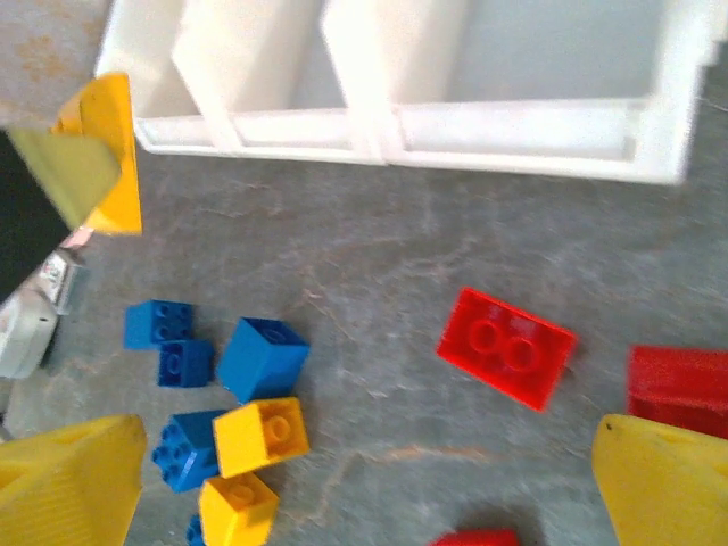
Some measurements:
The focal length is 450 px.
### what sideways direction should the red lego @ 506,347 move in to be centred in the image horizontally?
Left

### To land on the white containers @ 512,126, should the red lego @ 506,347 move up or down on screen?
Up

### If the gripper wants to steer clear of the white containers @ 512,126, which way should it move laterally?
Left

